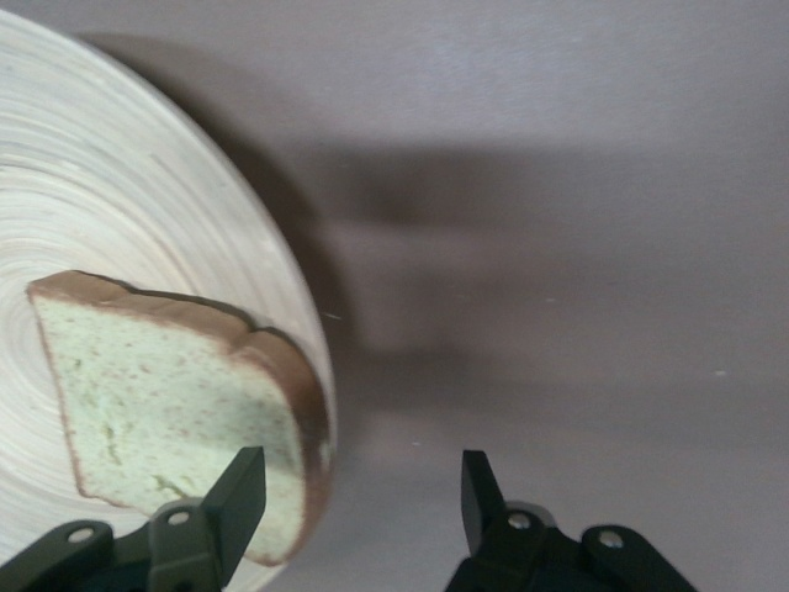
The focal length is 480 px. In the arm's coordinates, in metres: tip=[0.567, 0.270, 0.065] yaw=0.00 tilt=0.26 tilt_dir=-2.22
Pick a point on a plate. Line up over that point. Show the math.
Plate: at (111, 210)
Going straight down, the gripper lands at: (395, 379)
Error right in the picture ≈ -0.116 m
Error up in the picture ≈ 0.082 m
Picture right, in the arm's axes = (cos(yaw), sin(yaw)) = (cos(0.00), sin(0.00)) = (1.000, 0.000)
Picture up, in the arm's axes = (-sin(yaw), cos(yaw)) = (0.000, 1.000)
Move = error right × picture right + error up × picture up = -0.116 × (1.000, 0.000) + 0.082 × (0.000, 1.000) = (-0.116, 0.082) m
New position = tip + move = (0.567, 0.270) + (-0.116, 0.082) = (0.451, 0.352) m
Length of the move = √((-0.116)² + 0.082²) = 0.142 m
Lined up before the move (within 0.02 m)? 0.142 ≥ 0.02, so no
